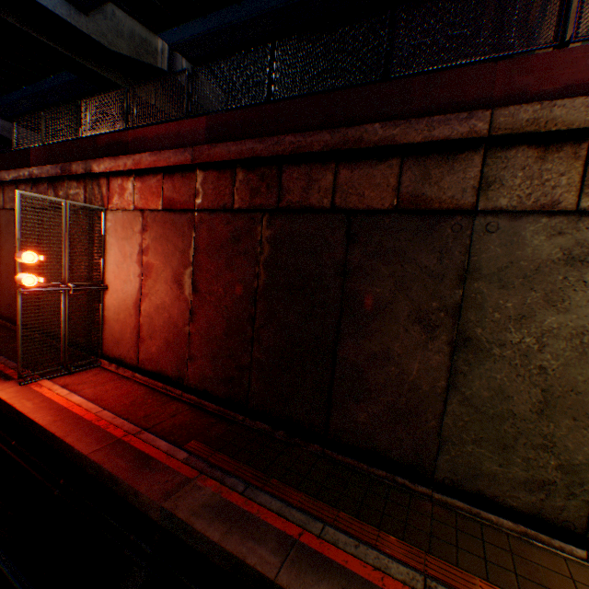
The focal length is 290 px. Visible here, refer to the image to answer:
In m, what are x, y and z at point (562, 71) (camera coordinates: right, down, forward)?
(3.84, -3.19, 4.21)

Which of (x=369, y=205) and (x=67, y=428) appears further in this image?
(x=67, y=428)

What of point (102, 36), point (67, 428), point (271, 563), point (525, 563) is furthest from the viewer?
point (102, 36)

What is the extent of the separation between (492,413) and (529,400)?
547mm

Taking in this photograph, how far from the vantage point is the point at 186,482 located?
4.92 m

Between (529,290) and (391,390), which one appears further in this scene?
(391,390)

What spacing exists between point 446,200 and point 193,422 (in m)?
6.81

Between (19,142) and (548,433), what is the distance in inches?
1817

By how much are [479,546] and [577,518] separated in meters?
1.50

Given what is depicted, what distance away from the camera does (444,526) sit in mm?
4512

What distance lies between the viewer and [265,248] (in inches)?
256

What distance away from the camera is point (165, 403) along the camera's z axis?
743cm

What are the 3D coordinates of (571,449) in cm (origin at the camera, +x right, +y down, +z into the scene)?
(403, 225, 427)

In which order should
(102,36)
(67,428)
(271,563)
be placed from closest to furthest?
(271,563), (67,428), (102,36)

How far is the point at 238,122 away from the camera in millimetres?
6844

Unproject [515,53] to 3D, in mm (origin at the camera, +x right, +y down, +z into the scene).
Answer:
(3370, -3665, 4484)

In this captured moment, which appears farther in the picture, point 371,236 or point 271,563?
point 371,236

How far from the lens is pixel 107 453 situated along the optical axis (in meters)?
5.44

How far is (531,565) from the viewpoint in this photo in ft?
13.2

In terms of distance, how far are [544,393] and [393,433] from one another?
243cm

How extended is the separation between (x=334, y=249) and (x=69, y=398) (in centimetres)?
727

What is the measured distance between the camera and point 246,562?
3.75m

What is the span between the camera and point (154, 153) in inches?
302
